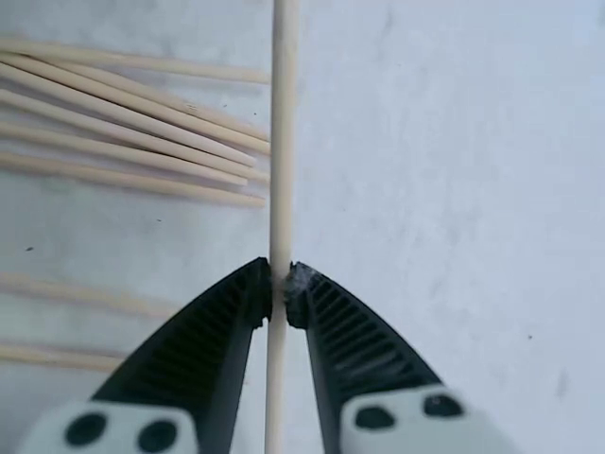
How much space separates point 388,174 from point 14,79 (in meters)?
0.18

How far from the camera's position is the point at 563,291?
0.801 ft

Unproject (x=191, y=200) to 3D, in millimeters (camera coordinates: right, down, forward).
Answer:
(-49, -10, 196)

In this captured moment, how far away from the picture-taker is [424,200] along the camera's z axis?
0.23 meters

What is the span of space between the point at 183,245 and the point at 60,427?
0.12 meters

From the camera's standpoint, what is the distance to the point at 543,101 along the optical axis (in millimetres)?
256

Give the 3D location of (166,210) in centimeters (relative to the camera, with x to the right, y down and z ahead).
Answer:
(-5.9, -0.5, 19.3)

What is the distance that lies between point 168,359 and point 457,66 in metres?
0.22

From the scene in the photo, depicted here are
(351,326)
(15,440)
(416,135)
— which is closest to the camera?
(351,326)

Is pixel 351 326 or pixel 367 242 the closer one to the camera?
pixel 351 326

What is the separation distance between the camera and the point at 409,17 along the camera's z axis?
0.24 meters

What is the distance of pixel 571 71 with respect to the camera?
10.43 inches

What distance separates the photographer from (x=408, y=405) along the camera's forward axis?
0.08 metres

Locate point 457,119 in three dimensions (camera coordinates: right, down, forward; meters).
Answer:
(0.089, -0.056, 0.239)

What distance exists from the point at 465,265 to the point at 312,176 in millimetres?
96

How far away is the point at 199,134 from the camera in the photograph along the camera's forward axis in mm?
201

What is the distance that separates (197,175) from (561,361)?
0.22 metres

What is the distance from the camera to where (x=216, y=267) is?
19.6cm

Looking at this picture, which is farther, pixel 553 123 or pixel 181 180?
pixel 553 123

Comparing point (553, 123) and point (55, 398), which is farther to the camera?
point (553, 123)

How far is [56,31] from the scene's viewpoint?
190 mm

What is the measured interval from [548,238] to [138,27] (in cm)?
24.3

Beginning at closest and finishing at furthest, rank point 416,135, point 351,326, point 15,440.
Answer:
point 351,326 → point 15,440 → point 416,135
